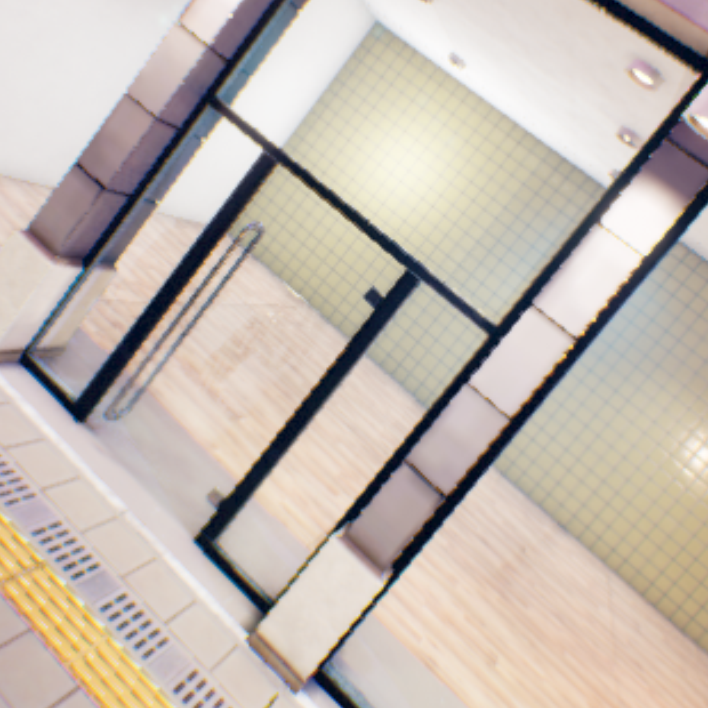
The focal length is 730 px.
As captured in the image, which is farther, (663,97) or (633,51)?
(663,97)

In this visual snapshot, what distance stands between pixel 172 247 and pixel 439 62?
16.6 ft

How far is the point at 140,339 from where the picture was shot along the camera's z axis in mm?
5023

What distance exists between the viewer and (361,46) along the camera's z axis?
11747 mm

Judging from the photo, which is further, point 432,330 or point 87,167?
point 432,330

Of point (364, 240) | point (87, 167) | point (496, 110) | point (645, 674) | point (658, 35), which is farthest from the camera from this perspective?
point (364, 240)

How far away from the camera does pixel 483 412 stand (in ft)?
13.4

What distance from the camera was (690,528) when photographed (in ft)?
35.0

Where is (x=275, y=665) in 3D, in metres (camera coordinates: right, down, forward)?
(-0.43, 1.74, 4.48)

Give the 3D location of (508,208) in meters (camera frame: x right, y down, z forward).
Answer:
(2.46, -2.32, 11.18)

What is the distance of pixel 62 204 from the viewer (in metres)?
4.85

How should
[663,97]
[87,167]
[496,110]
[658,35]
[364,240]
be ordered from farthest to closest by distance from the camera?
[364,240], [496,110], [663,97], [87,167], [658,35]

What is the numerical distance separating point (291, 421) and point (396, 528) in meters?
0.96

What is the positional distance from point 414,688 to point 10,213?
564 cm

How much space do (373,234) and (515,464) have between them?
7685 mm

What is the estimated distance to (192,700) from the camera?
393 cm

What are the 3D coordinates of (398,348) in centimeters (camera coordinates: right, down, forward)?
(76, -16, 1186)

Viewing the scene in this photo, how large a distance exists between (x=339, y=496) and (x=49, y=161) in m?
5.03

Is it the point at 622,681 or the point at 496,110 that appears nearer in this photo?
the point at 622,681

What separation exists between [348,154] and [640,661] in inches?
326

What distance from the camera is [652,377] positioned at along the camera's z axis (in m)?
10.7

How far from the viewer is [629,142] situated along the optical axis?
7.13 metres

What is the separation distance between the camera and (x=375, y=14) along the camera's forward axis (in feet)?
36.5
